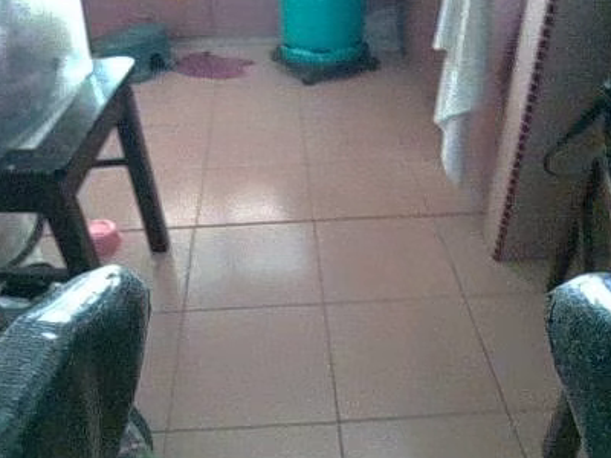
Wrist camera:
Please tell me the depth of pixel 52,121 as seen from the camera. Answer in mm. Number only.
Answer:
929
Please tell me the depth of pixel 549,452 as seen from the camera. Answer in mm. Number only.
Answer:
889
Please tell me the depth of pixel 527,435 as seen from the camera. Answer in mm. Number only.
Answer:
952
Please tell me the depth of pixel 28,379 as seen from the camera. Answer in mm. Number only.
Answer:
64
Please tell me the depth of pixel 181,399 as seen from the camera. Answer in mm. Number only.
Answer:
1042
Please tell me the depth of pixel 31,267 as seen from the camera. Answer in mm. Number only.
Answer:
979
